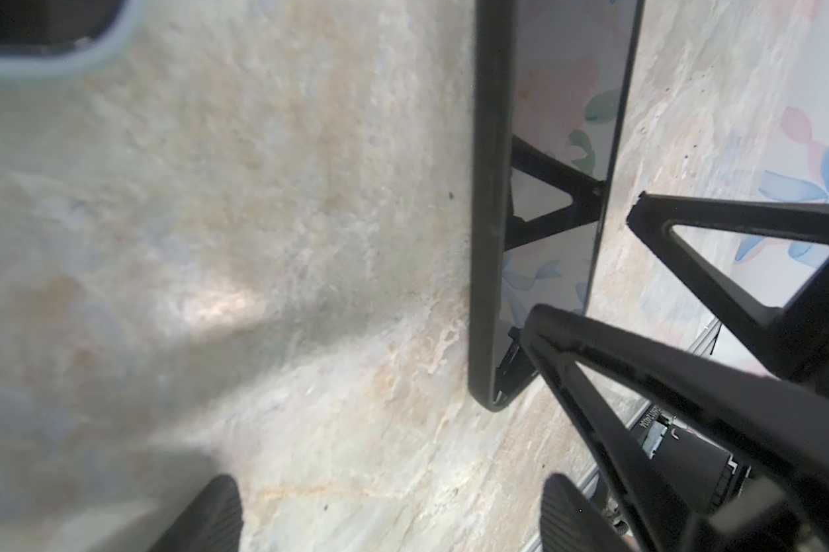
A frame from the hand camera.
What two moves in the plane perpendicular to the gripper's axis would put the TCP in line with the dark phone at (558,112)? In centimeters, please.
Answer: right 5.2 cm and up 6.1 cm
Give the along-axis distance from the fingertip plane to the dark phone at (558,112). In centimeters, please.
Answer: about 7.3 cm
